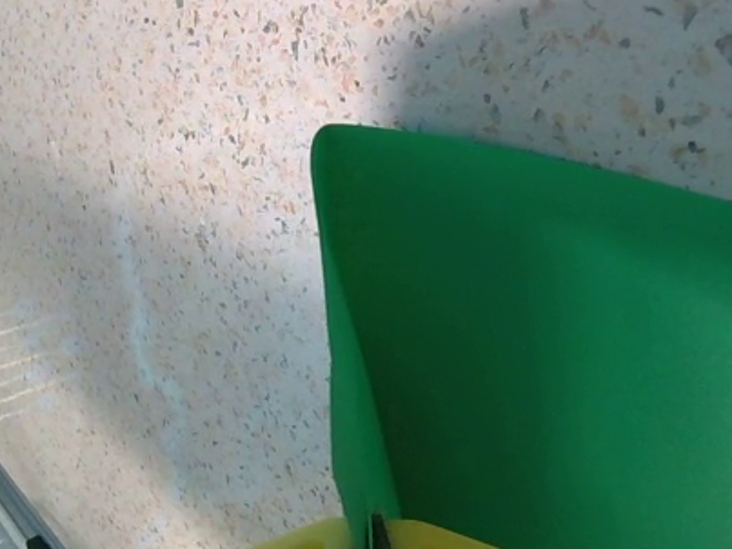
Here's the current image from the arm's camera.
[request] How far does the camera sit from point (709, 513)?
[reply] 12.0 centimetres
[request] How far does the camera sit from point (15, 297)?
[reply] 42.0 centimetres
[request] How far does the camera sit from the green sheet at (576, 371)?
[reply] 12.9 centimetres
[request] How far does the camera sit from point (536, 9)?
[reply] 12.2 centimetres
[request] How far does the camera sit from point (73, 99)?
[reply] 27.8 centimetres
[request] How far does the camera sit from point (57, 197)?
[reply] 32.2 centimetres
